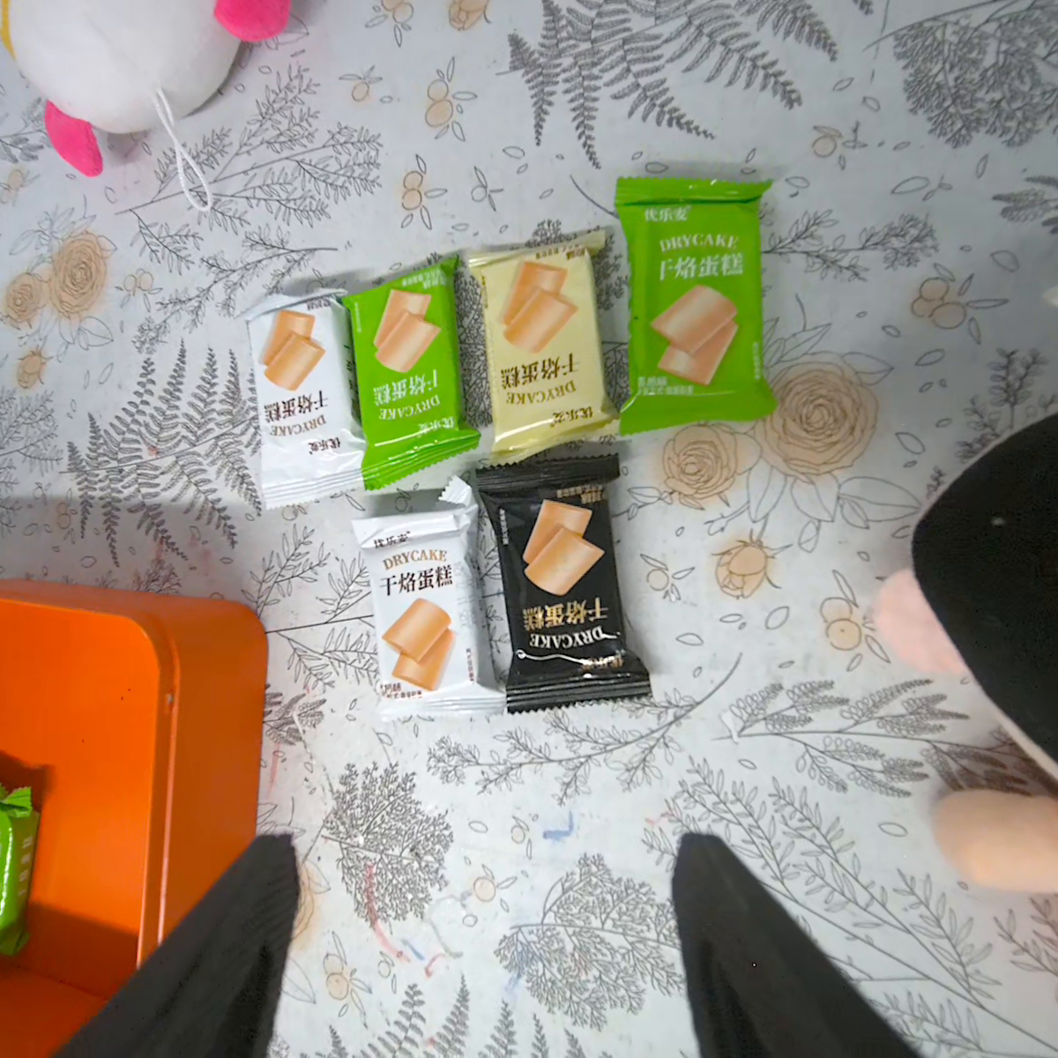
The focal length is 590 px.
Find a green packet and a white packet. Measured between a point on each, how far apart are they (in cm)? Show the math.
Green packet: at (689, 222), depth ≈ 20.9 cm
White packet: at (431, 651), depth ≈ 23.2 cm
Difference in the image plane ≈ 17.3 cm
Depth difference = 23.2 - 20.9 = 2.3 cm
Total distance = √(difference in the image plane² + depth difference²) = √(17.3² + 2.3²) = 17.5 cm
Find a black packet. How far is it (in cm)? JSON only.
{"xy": [572, 655], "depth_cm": 21.6}
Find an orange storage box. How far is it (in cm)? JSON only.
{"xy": [96, 692], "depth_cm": 29.7}
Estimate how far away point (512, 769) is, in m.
0.236
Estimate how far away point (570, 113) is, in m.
0.242
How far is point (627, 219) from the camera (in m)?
0.216
